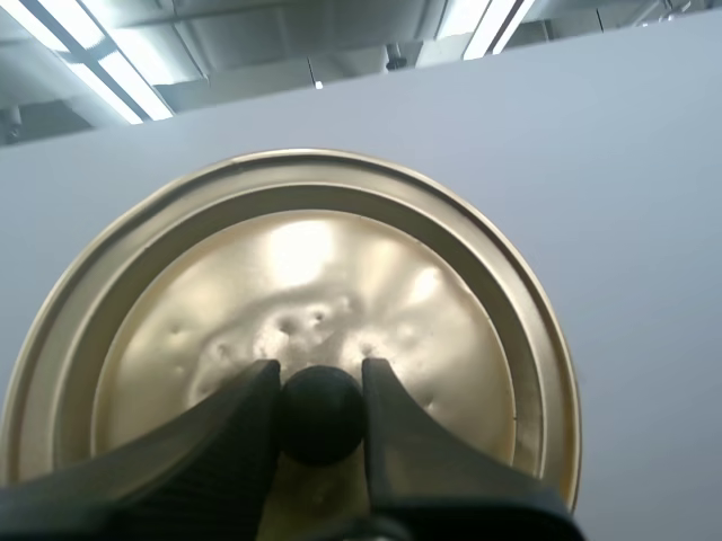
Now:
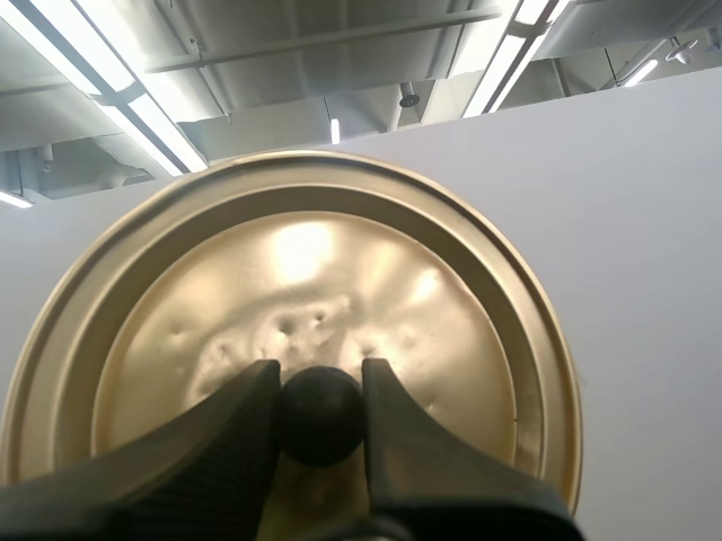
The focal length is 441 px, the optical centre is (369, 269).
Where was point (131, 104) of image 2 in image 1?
[101, 61]
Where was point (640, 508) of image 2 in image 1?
[627, 467]
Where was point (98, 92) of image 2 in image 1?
[65, 49]
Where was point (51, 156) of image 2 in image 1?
[19, 119]
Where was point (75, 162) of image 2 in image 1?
[45, 126]
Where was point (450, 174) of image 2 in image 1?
[437, 124]
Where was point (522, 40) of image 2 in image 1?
[512, 1]
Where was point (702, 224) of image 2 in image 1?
[699, 179]
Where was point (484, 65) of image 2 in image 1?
[473, 27]
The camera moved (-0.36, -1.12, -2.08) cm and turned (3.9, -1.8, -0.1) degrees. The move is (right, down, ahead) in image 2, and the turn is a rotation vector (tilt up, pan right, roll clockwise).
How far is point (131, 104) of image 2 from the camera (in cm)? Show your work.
Match in image 1: (101, 61)
Lens distortion: small
Without the rotation = (101, 61) rotated by (-3.9, 1.8, 0.1) degrees = (127, 100)
Disparity in x = 127 - 131 = -4 px, too small to triangulate
Estimated depth ~ 217.5 cm
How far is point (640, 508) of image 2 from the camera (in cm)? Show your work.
Match in image 1: (627, 467)
Lens distortion: small
Without the rotation = (627, 467) rotated by (-3.9, 1.8, 0.1) degrees = (655, 509)
Disparity in x = 655 - 640 = 15 px
Pixels from centre = 655 - 369 = 286 px
Depth = (focal length * move right - pixels from centre * move ahead) / disparity = (441 * (-0.36) - 286 * (-2.08)) / 15 = (-158.76 - (-594.88)) / 15 = 436.12 / 15 = 29.1 cm
